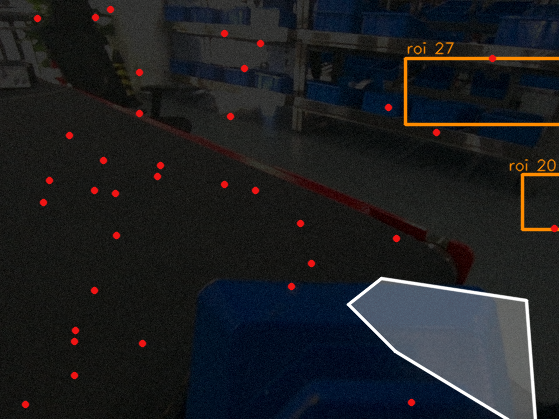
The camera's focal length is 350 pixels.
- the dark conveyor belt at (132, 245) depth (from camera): 47 cm
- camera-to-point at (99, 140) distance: 84 cm
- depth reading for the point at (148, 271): 43 cm
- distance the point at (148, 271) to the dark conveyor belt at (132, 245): 7 cm
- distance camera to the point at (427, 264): 48 cm
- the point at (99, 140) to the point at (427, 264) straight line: 78 cm
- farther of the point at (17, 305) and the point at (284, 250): the point at (284, 250)
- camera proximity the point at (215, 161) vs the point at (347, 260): the point at (347, 260)
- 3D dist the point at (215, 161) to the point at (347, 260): 40 cm
